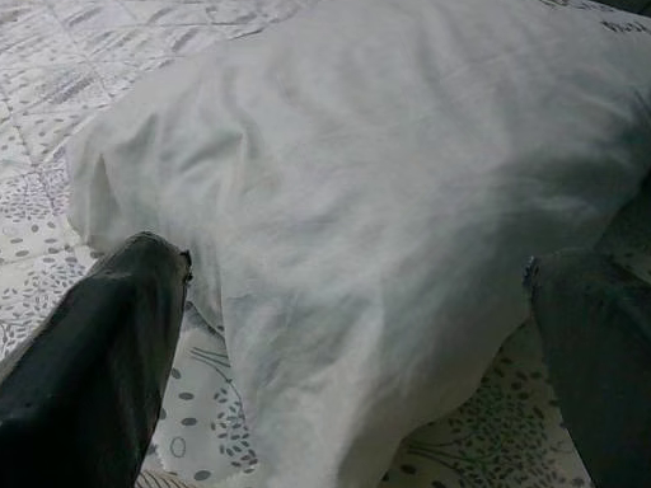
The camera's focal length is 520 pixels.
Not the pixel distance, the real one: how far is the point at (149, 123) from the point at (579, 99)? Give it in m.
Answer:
It's about 0.284m.
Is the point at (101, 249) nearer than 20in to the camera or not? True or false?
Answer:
True.
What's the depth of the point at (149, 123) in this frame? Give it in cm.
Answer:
Around 32.3cm.
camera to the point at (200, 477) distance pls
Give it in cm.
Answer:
28.1cm from the camera.
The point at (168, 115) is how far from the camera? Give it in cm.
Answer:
Looks like 31.9cm.
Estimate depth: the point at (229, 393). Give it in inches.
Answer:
It's about 12.7in away.
